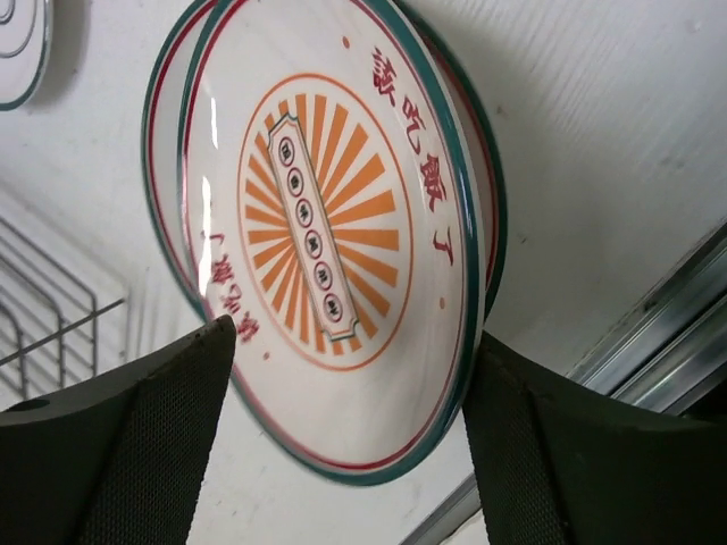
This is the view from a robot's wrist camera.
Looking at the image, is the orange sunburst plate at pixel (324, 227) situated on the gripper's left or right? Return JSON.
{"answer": "left"}
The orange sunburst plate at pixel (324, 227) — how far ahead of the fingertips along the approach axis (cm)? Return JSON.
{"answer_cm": 5.6}
